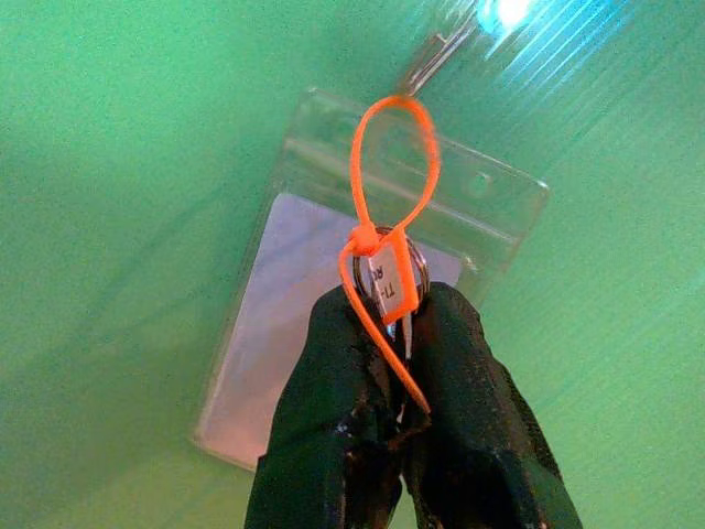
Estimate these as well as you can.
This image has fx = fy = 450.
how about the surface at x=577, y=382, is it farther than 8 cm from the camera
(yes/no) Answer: yes
